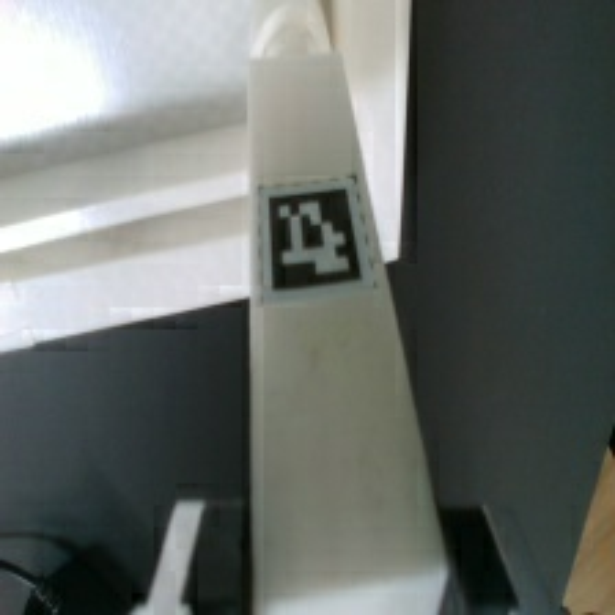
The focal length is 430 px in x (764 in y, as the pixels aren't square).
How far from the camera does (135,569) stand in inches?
12.76

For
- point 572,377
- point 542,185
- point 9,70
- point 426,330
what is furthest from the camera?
point 572,377

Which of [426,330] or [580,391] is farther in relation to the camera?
[580,391]

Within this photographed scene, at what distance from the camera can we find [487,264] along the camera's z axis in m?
0.253

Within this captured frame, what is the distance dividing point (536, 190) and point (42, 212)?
243mm

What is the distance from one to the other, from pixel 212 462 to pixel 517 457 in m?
0.222

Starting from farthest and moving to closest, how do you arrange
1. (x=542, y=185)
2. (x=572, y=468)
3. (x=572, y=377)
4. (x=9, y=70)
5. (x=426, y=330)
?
(x=572, y=468) > (x=572, y=377) > (x=426, y=330) > (x=542, y=185) > (x=9, y=70)

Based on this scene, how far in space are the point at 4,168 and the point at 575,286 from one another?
0.311 meters

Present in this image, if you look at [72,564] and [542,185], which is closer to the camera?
[542,185]

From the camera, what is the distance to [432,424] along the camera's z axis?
29.9cm

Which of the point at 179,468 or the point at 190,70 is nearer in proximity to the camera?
the point at 190,70

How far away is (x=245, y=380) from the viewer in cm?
26.6

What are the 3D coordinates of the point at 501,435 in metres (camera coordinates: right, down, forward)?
(0.136, 0.054, 0.312)

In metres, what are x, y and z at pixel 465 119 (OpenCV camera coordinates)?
(0.077, -0.051, 0.217)

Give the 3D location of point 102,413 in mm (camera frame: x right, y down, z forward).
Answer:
(-126, 38, 262)

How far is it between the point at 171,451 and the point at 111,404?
0.041 metres

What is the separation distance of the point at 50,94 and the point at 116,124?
0.088ft

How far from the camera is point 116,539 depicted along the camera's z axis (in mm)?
308

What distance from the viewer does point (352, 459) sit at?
7.5cm

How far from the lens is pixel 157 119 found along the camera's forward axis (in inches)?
7.76

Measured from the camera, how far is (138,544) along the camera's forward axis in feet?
1.027

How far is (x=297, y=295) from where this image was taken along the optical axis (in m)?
0.088

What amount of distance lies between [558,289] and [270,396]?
0.807 feet
